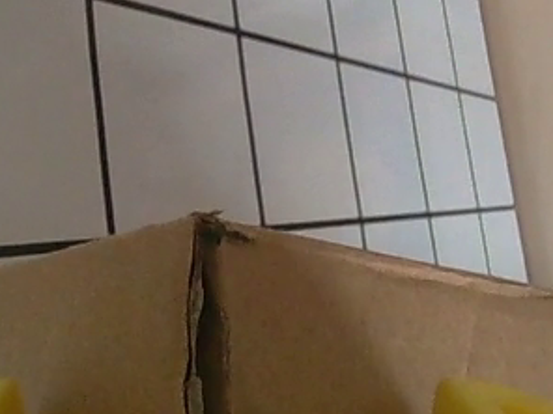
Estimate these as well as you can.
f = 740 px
Quick one: depth of the point at (247,140) (centimeters)? Roughly is fine. 36 cm.
What's the camera depth reading for the point at (374,215) (centimeters)? Roughly is fine. 46 cm.
Please report the distance between the lens and the point at (36,331). Give it in centimeters. Roughly is fine. 10 cm.
Which is the more faraway one, the point at (81,388) or the point at (503,23)? The point at (503,23).
